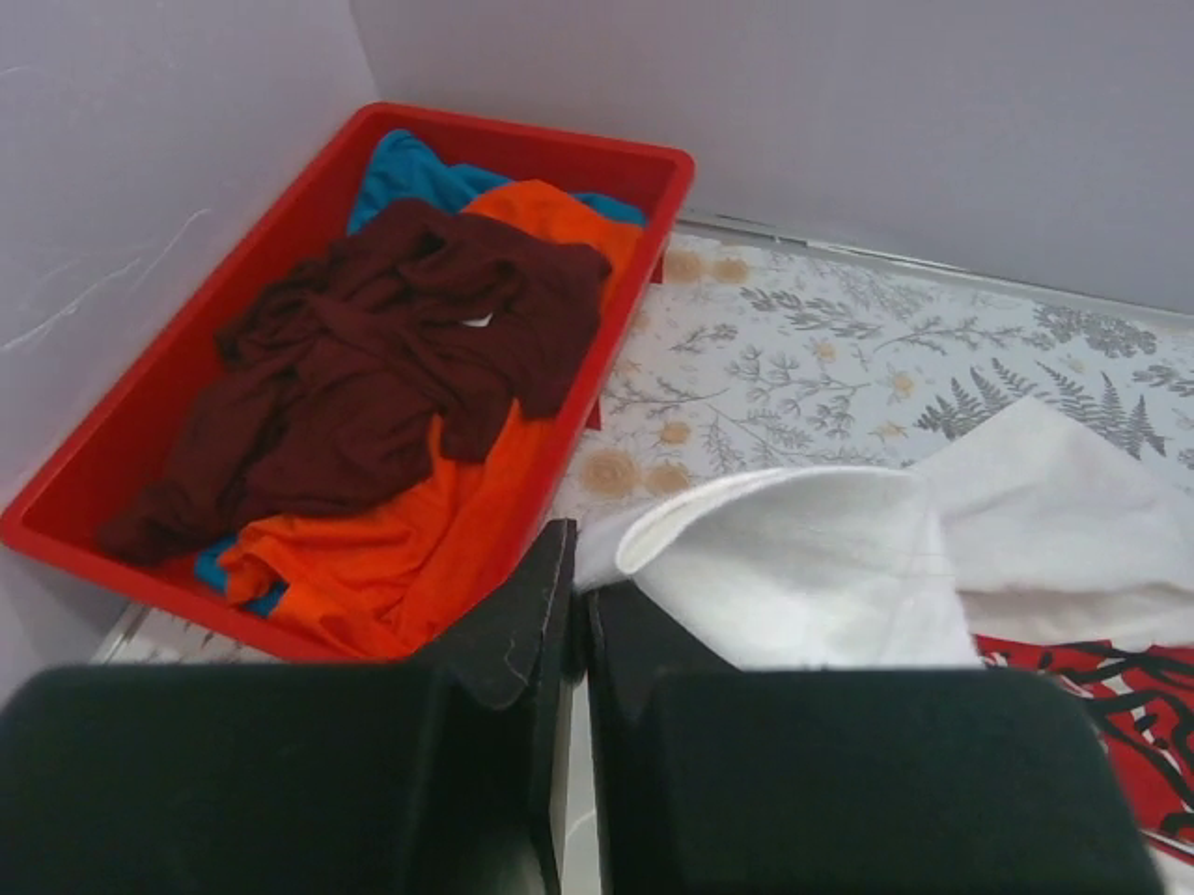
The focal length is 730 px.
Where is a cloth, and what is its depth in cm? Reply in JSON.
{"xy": [349, 353], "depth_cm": 46.8}
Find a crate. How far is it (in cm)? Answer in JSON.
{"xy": [114, 455], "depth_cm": 44.9}
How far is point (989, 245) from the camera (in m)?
0.56
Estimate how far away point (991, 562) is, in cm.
38.1
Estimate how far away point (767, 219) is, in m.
0.61
